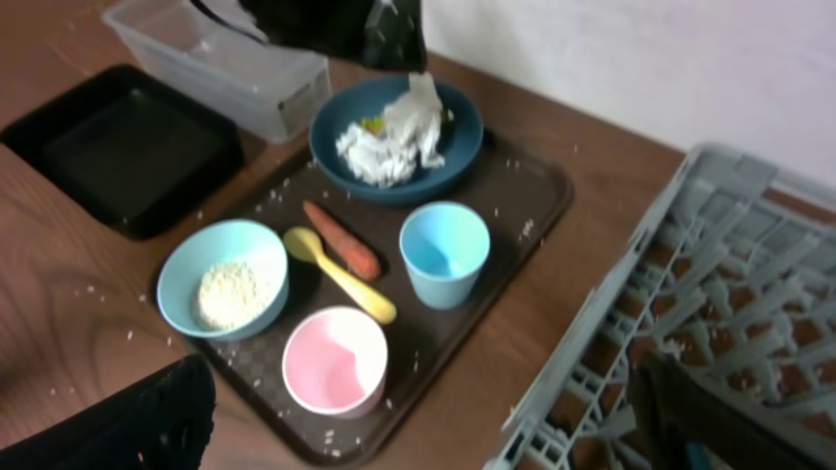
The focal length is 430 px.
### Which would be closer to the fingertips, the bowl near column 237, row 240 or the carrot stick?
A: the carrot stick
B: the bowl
A

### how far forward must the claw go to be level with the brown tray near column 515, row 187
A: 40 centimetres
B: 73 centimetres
A

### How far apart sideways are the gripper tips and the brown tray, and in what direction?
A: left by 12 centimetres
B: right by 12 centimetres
B

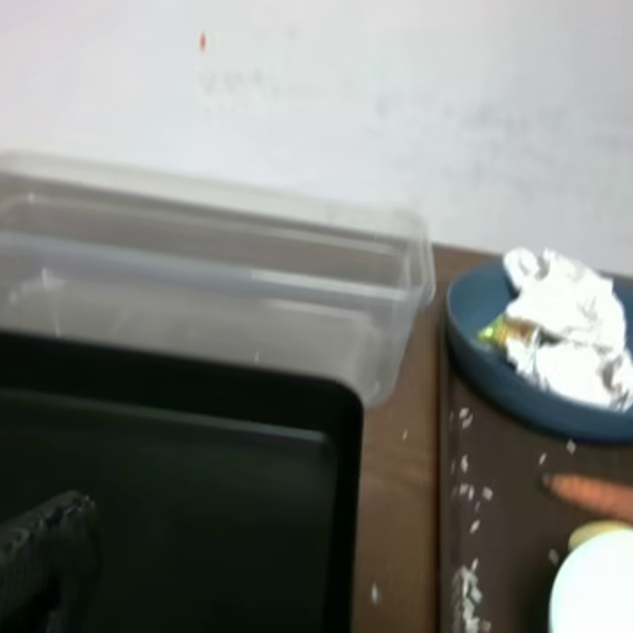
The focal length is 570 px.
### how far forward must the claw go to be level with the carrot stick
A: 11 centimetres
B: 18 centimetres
B

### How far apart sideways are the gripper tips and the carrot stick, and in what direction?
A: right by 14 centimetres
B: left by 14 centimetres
A

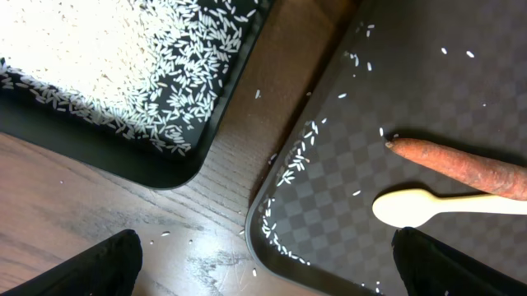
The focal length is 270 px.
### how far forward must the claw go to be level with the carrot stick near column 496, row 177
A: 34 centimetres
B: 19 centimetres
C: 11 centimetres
C

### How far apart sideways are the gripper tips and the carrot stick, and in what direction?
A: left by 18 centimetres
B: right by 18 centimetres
B

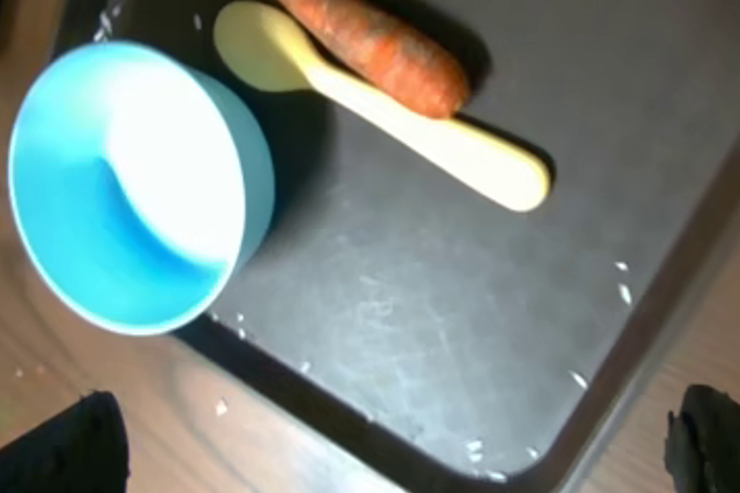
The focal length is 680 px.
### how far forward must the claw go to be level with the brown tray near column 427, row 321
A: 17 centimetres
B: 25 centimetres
A

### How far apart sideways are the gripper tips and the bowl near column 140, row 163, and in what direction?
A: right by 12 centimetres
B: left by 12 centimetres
B

